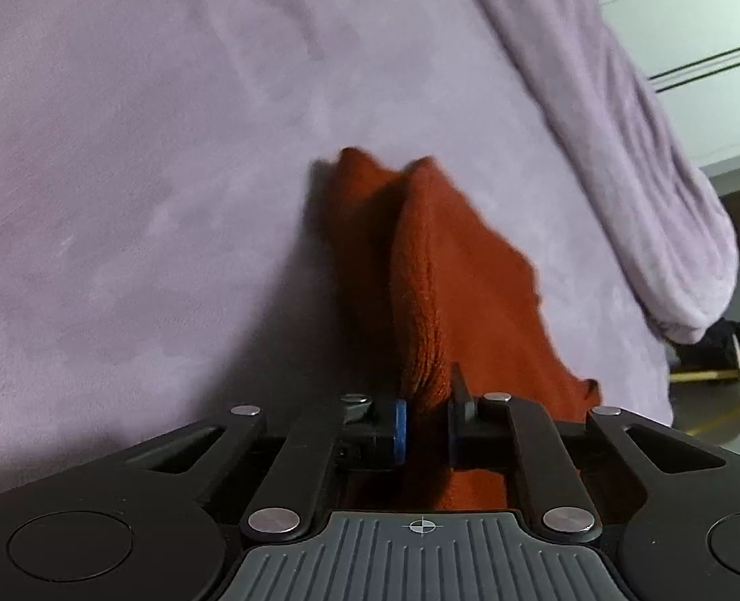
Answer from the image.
Compute the depth of pixel x=18, y=280 in camera coordinates. Roughly is fine. Answer in a sentence.
=> The camera is 117mm from pixel x=18, y=280.
For this image, determine the depth of pixel x=528, y=6. Roughly is fine. Answer in a sentence.
=> The camera is 543mm from pixel x=528, y=6.
Which is nearer in depth, pixel x=290, y=296 or pixel x=16, y=75? Answer in a sentence.
=> Pixel x=16, y=75 is the nearer one.
Is pixel x=284, y=10 farther from the camera than pixel x=636, y=358, or is it the other way around? Answer in a sentence.
=> Pixel x=636, y=358 sits farther back.
Estimate the camera's range to pixel x=675, y=401. Roughly is fine. Tell me briefly.
=> Estimated at 2208mm.
How long would a straight line from pixel x=16, y=75 to pixel x=636, y=358 be? Roughly is fine. Answer in a sentence.
=> My estimate is 806mm.
